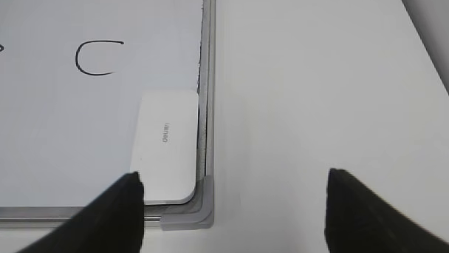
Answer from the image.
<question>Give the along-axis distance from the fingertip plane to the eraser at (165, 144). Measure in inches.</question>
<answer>9 in forward.</answer>
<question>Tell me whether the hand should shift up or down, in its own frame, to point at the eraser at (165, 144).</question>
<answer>You'd move down.</answer>
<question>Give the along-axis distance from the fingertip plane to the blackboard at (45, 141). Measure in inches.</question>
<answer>10 in forward.</answer>
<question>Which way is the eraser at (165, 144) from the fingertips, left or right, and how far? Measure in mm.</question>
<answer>65 mm left, roughly.</answer>
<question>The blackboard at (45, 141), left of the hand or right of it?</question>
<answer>The blackboard at (45, 141)? left.</answer>
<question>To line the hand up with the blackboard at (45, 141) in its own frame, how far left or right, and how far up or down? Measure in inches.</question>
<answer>Move 8 in left and 4 in down.</answer>
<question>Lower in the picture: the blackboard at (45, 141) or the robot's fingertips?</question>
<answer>The robot's fingertips are lower in the picture.</answer>
